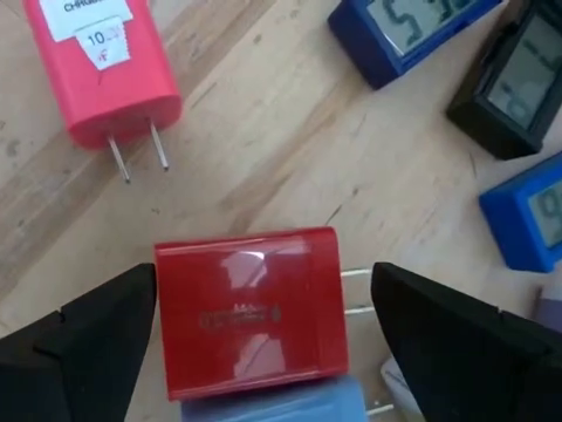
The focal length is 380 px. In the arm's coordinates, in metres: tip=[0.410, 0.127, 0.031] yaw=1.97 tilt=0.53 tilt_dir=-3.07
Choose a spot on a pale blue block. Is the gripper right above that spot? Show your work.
Pale blue block: pixel (272, 403)
Where the gripper would land: (263, 278)
Offset right in the image ≈ 0.001 m
Offset up in the image ≈ -0.032 m
Image right, in the arm's axes = (cos(yaw), sin(yaw)) = (cos(1.97), sin(1.97)) = (-0.389, 0.921)
Image up, in the arm's axes = (-sin(yaw), cos(yaw)) = (-0.921, -0.389)
Move = offset right × image right + offset up × image up = 0.001 × (-0.389, 0.921) + (-0.032) × (-0.921, -0.389) = (0.029, 0.013) m
Target = tip + move = (0.410, 0.127) + (0.029, 0.013) = (0.439, 0.140) m
Length of the move = √(0.029² + 0.013²) = 0.032 m
Lined up (within 0.02 m)? 0.032 ≥ 0.02, so no
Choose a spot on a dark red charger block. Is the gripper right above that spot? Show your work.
Dark red charger block: pixel (248, 307)
Where the gripper would land: (263, 278)
Offset right in the image ≈ -0.009 m
Offset up in the image ≈ -0.006 m
Image right, in the arm's axes = (cos(yaw), sin(yaw)) = (cos(1.97), sin(1.97)) = (-0.389, 0.921)
Image up, in the arm's axes = (-sin(yaw), cos(yaw)) = (-0.921, -0.389)
Move = offset right × image right + offset up × image up = -0.009 × (-0.389, 0.921) + (-0.006) × (-0.921, -0.389) = (0.009, -0.006) m
Target = tip + move = (0.410, 0.127) + (0.009, -0.006) = (0.419, 0.121) m
Length of the move = √(0.009² + (-0.006)²) = 0.011 m
Lined up (within 0.02 m)? 0.011 < 0.02, so yes
